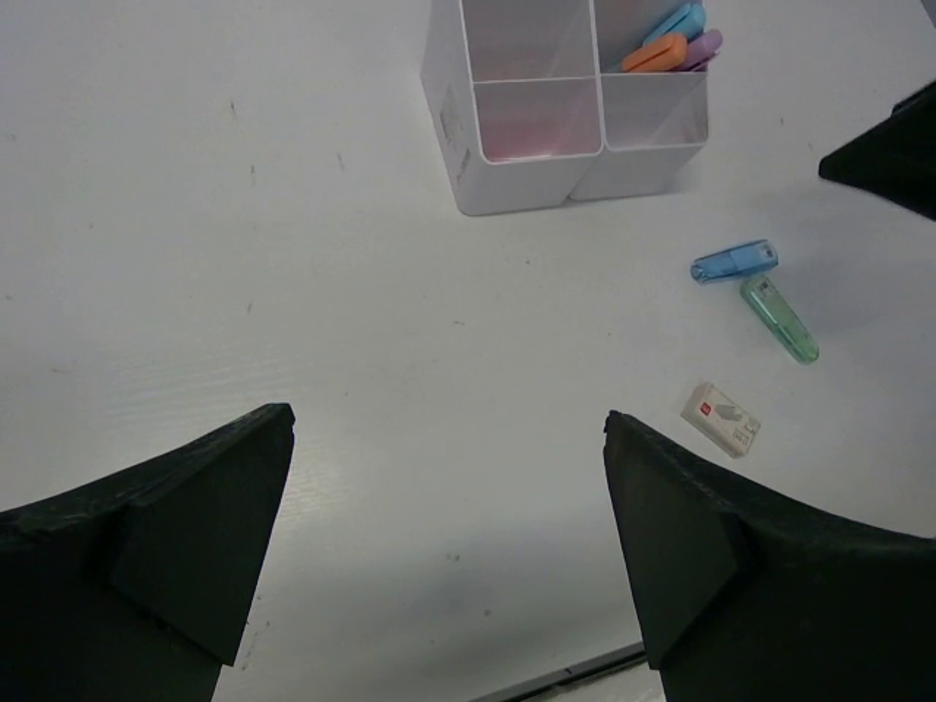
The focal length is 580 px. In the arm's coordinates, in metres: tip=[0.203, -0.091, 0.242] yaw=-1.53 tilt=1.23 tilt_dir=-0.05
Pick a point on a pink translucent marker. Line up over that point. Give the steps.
Pink translucent marker: pixel (704, 50)
Where the gripper would land: (366, 500)
Gap right in the picture ≈ 0.208 m
Gap up in the picture ≈ 0.306 m
Picture right, in the arm's axes = (cos(yaw), sin(yaw)) = (cos(-1.53), sin(-1.53)) = (0.041, -0.999)
Picture up, in the arm's axes = (-sin(yaw), cos(yaw)) = (0.999, 0.041)
Move = gap right · picture right + gap up · picture up = 0.208 · (0.041, -0.999) + 0.306 · (0.999, 0.041) = (0.314, -0.195) m
Target = tip + move = (0.203, -0.091) + (0.314, -0.195) = (0.517, -0.286) m
Length of the move = √(0.314² + (-0.195)²) = 0.370 m
Lined up before moving (within 0.02 m)? 0.370 ≥ 0.02, so no
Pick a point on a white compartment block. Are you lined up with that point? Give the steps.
White compartment block: pixel (541, 130)
Where the gripper would land: (366, 500)
Gap right in the picture ≈ 0.111 m
Gap up in the picture ≈ 0.273 m
Picture right, in the arm's axes = (cos(yaw), sin(yaw)) = (cos(-1.53), sin(-1.53)) = (0.041, -0.999)
Picture up, in the arm's axes = (-sin(yaw), cos(yaw)) = (0.999, 0.041)
Move = gap right · picture right + gap up · picture up = 0.111 · (0.041, -0.999) + 0.273 · (0.999, 0.041) = (0.277, -0.100) m
Target = tip + move = (0.203, -0.091) + (0.277, -0.100) = (0.480, -0.191) m
Length of the move = √(0.277² + (-0.100)²) = 0.294 m
Lined up (within 0.02 m)? 0.294 ≥ 0.02, so no
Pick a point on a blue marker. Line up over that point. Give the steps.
Blue marker: pixel (749, 259)
Where the gripper would land: (366, 500)
Gap right in the picture ≈ 0.306 m
Gap up in the picture ≈ 0.204 m
Picture right, in the arm's axes = (cos(yaw), sin(yaw)) = (cos(-1.53), sin(-1.53)) = (0.041, -0.999)
Picture up, in the arm's axes = (-sin(yaw), cos(yaw)) = (0.999, 0.041)
Move = gap right · picture right + gap up · picture up = 0.306 · (0.041, -0.999) + 0.204 · (0.999, 0.041) = (0.216, -0.297) m
Target = tip + move = (0.203, -0.091) + (0.216, -0.297) = (0.419, -0.388) m
Length of the move = √(0.216² + (-0.297)²) = 0.367 m
Lined up before moving (within 0.02 m)? 0.367 ≥ 0.02, so no
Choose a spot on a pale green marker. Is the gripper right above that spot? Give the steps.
Pale green marker: pixel (758, 291)
Where the gripper would land: (366, 500)
Gap right in the picture ≈ 0.310 m
Gap up in the picture ≈ 0.175 m
Picture right, in the arm's axes = (cos(yaw), sin(yaw)) = (cos(-1.53), sin(-1.53)) = (0.041, -0.999)
Picture up, in the arm's axes = (-sin(yaw), cos(yaw)) = (0.999, 0.041)
Move = gap right · picture right + gap up · picture up = 0.310 · (0.041, -0.999) + 0.175 · (0.999, 0.041) = (0.188, -0.303) m
Target = tip + move = (0.203, -0.091) + (0.188, -0.303) = (0.391, -0.394) m
Length of the move = √(0.188² + (-0.303)²) = 0.357 m
Lined up (within 0.02 m)? 0.357 ≥ 0.02, so no
